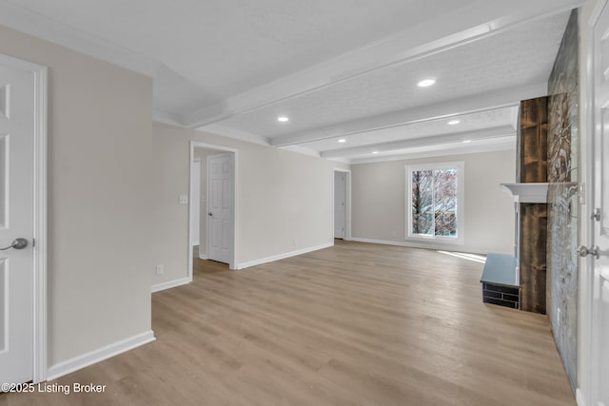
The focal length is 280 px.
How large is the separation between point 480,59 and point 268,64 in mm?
1789

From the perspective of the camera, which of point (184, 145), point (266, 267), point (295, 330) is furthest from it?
point (266, 267)

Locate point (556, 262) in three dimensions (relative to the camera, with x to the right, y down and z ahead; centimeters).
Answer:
(209, 50, 231)

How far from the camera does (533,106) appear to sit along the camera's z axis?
9.28 feet

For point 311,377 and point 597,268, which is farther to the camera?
point 311,377

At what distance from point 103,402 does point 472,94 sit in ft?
13.6

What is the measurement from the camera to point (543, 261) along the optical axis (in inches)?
112

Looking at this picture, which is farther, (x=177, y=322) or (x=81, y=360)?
(x=177, y=322)

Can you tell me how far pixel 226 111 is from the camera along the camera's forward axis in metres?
3.30

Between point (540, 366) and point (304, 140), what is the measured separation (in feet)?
13.2

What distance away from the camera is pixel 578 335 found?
1.65m

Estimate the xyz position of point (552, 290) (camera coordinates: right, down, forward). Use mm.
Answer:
(2236, 790, 2510)

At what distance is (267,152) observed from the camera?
5.30 m

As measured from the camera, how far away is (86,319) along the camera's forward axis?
80.1 inches

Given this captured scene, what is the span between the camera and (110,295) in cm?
216

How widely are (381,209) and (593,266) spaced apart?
6.12m

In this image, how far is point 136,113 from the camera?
2.28 metres

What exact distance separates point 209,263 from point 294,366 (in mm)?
3518

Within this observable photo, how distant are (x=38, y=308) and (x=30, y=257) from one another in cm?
34

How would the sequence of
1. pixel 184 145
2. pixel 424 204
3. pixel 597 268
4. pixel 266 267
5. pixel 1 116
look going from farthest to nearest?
1. pixel 424 204
2. pixel 266 267
3. pixel 184 145
4. pixel 1 116
5. pixel 597 268

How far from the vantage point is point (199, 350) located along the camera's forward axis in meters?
2.22

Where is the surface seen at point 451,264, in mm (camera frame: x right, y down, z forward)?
(2687, 1131, 5086)

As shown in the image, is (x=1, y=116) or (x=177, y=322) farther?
(x=177, y=322)
